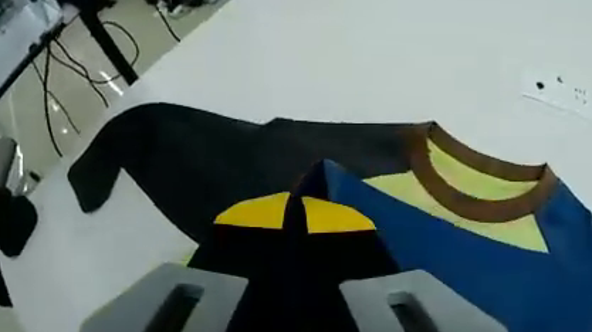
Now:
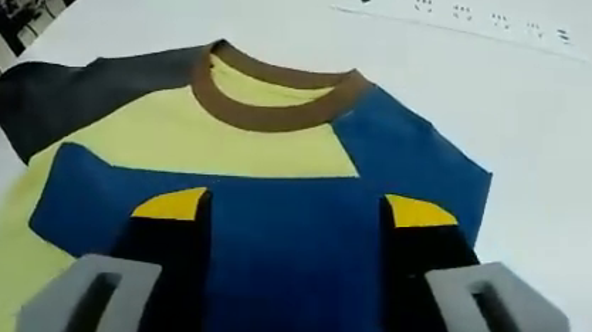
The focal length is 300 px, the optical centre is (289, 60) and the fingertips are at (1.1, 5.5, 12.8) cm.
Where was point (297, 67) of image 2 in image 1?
[499, 157]
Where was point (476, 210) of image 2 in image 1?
out of view
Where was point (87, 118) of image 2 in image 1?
[273, 187]
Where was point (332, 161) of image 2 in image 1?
[535, 245]
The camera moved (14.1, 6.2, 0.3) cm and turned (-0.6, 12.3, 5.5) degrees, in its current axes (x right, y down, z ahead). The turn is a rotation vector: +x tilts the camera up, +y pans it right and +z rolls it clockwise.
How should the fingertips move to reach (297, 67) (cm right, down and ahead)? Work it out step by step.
Same point in image 1: (499, 157)
Lens distortion: too large to triangulate
Depth by eye ≈ 24.2 cm
Right of the camera = (x - centre x) * depth / focal length = (297 - 289) * 24.2 / 300 = 0.6 cm
Down from the camera = (y - centre y) * depth / focal length = (67 - 60) * 24.2 / 300 = 0.6 cm
Offset = (right, down, depth) - fingertips = (0.6, 0.6, 24.2) - (1.1, 5.5, 12.8) = (-0.5, -4.9, 11.4) cm
Would closing now pinch that exact spot? no
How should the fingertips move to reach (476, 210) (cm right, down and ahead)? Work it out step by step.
Same point in image 1: out of view, so can't triangulate
Depth by eye ≈ 13.4 cm
Right of the camera ≈ 10.9 cm
Down from the camera ≈ 8.8 cm
Offset = (right, down, depth) - fingertips = (10.9, 8.8, 13.4) - (1.1, 5.5, 12.8) = (9.8, 3.3, 0.6) cm
Would closing now pinch that exact spot? no
